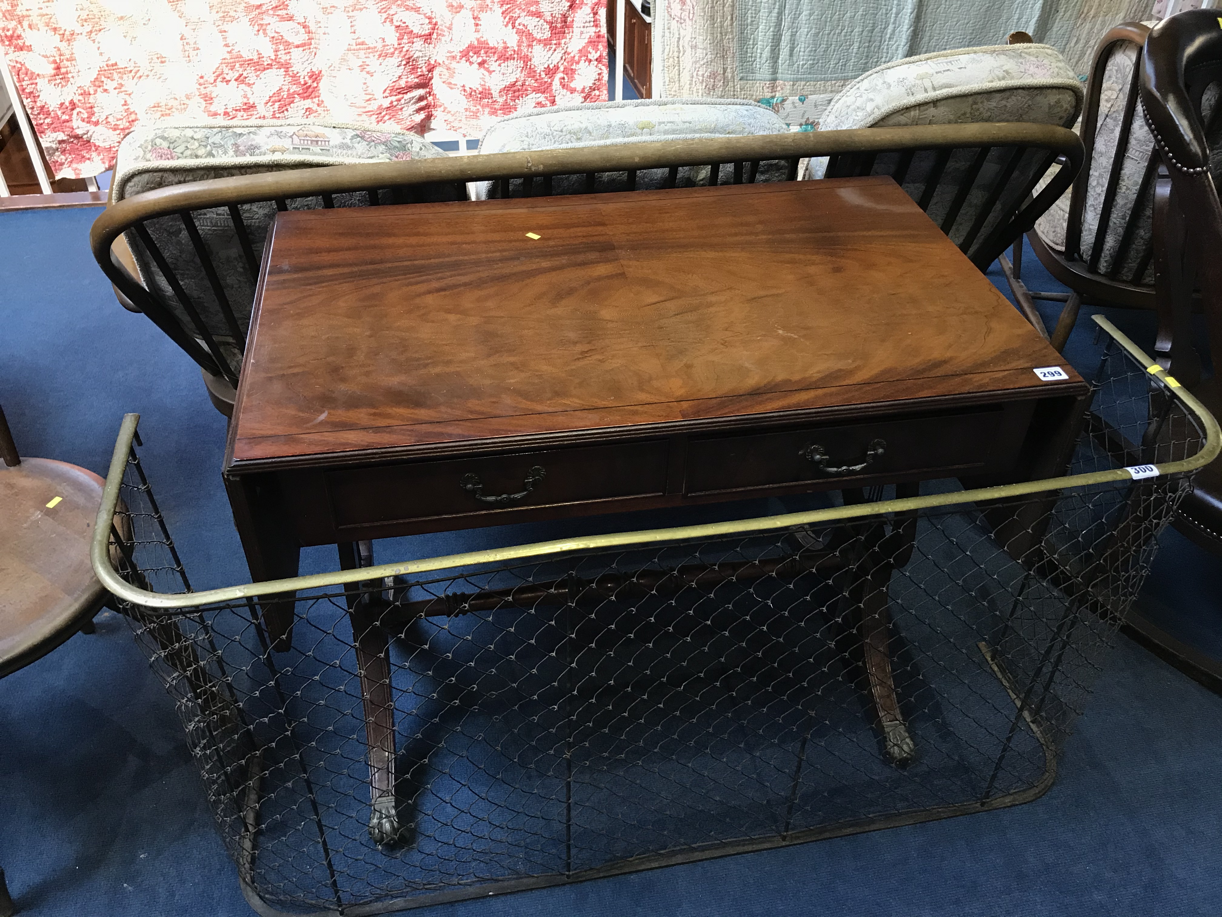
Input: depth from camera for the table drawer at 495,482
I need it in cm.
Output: about 146.7 centimetres
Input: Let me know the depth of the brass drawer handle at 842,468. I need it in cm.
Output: about 153.2 centimetres
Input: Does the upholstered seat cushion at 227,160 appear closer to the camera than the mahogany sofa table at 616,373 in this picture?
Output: no
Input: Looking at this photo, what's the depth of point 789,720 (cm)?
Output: about 197.9 centimetres
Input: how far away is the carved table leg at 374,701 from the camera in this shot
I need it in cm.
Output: about 189.4 centimetres
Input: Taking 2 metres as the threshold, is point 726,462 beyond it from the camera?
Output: no
